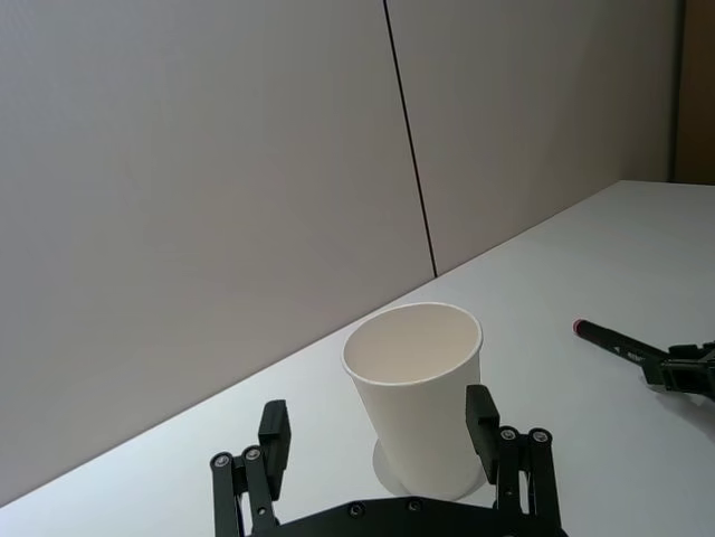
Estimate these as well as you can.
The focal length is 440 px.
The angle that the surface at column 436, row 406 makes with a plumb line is 5°.
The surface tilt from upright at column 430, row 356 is 9°.
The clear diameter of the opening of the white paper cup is 7.7 centimeters.
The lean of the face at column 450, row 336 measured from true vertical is 11°.
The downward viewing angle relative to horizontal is 24°.
